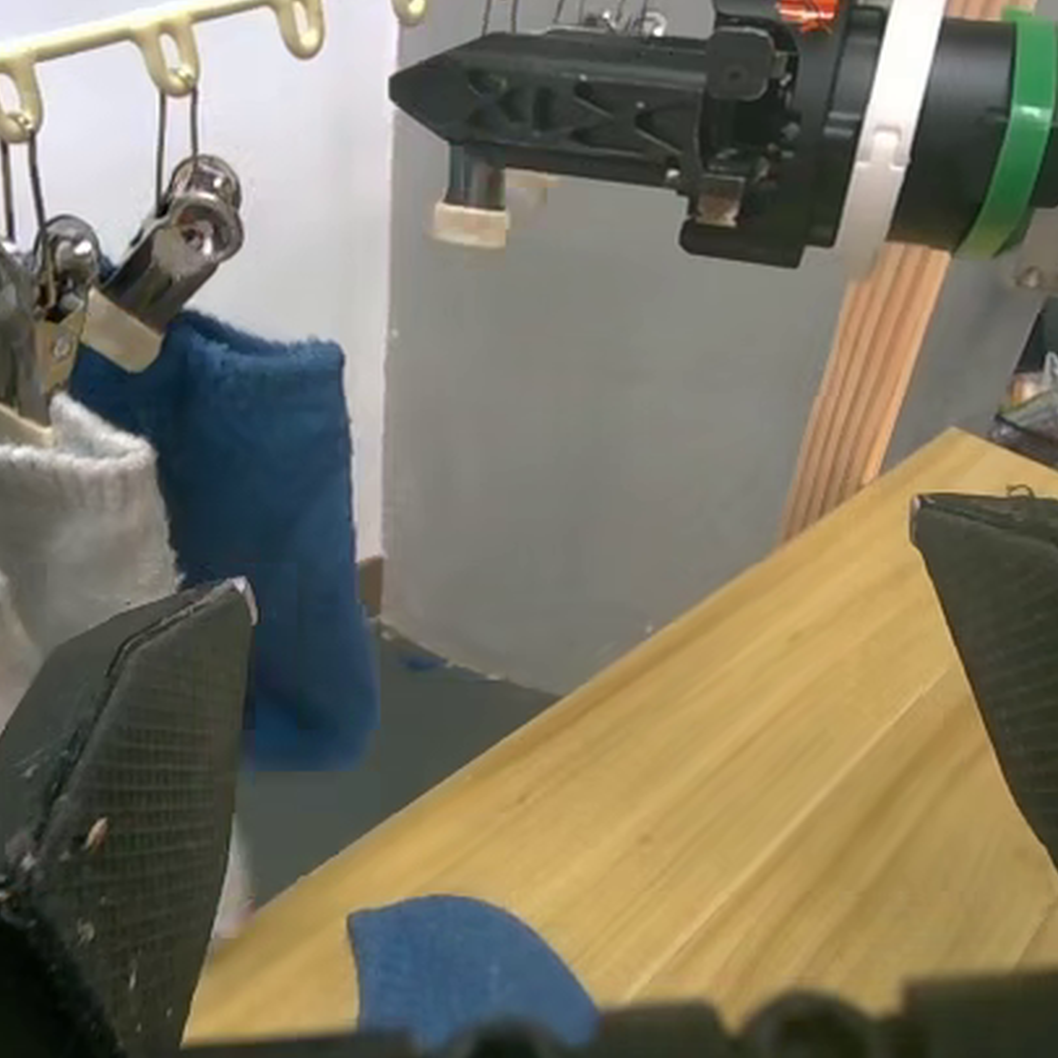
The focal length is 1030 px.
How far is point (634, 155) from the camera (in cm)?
22.1
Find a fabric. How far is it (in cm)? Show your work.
Pixel: (444, 962)
Opposite edges: (359, 973), (570, 969)
Span in the image = √((570 - 359)² + (973 - 969)²) = 211 px
Physical span ≈ 6.2 cm
Depth = focal length · physical span / span in the image = 1030 · 6.2 / 211 = 30.3 cm
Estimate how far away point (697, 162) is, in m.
0.217
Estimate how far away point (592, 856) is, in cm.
34.6
